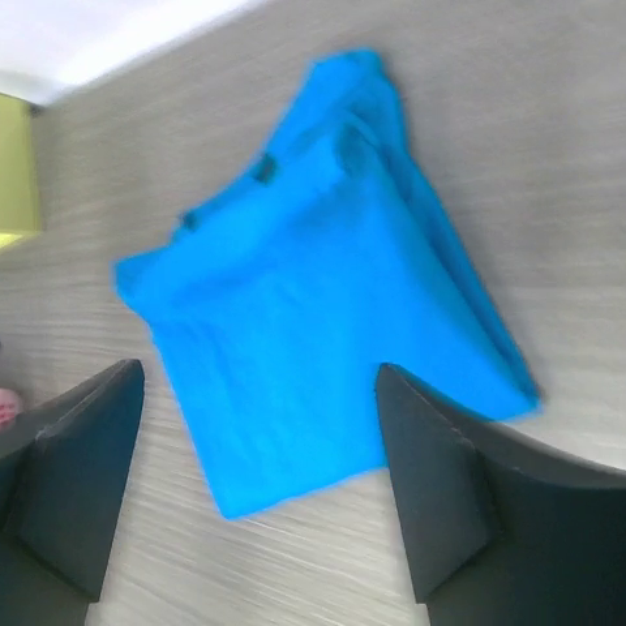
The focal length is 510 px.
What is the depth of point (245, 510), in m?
0.34
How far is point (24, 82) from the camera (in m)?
0.50
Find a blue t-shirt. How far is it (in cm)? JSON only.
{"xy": [317, 339], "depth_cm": 29.8}
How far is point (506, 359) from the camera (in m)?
0.25
